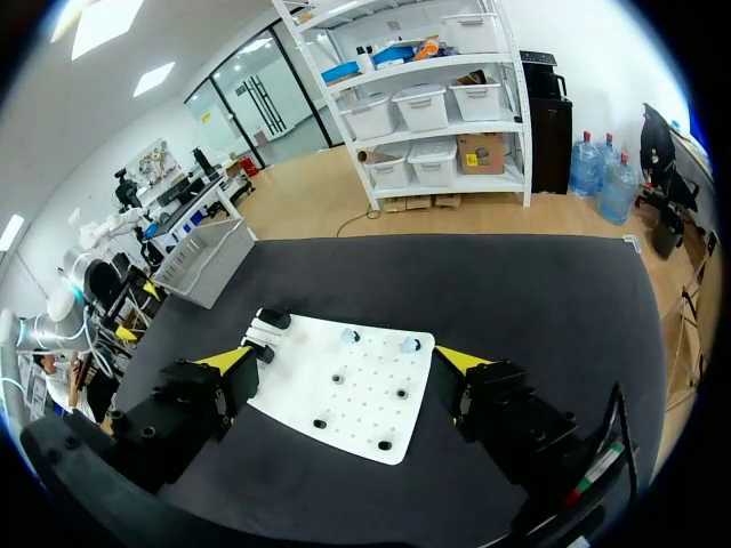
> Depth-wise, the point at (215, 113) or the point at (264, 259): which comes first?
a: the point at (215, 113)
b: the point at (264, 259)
b
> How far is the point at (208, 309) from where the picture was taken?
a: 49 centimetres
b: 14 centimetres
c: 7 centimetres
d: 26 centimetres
a
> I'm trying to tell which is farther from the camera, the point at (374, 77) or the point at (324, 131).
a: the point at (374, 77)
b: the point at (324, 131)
b
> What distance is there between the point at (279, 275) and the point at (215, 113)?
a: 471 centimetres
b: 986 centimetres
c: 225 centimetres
a
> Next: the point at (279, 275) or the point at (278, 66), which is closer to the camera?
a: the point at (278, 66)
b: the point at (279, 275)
b
